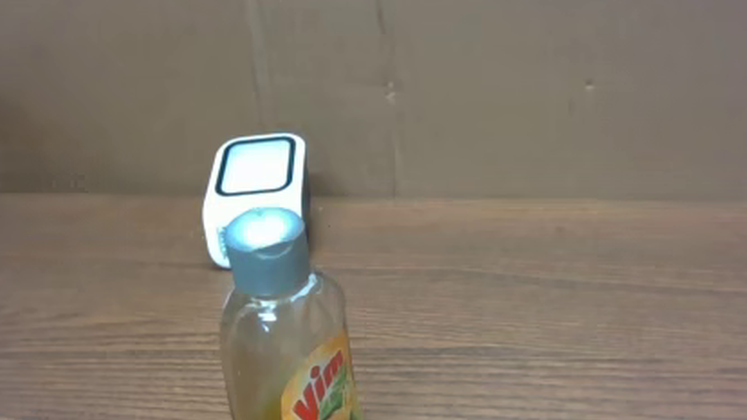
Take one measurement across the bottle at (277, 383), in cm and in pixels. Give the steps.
True size ≈ 5.1 cm
Opposite edges: (228, 391), (353, 372)
Size in the image = √((353 - 228)² + (391 - 372)²) = 126 px
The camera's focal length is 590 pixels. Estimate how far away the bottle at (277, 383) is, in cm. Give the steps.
Distance from the camera = focal length · true size / size in the image = 590 · 5.1 / 126 = 23.9 cm
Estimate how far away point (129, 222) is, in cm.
66.4
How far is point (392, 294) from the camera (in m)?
0.471
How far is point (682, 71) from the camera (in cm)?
51.5
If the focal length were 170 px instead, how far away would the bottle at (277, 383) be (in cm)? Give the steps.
Distance from the camera = focal length · true size / size in the image = 170 · 5.1 / 126 = 6.9 cm
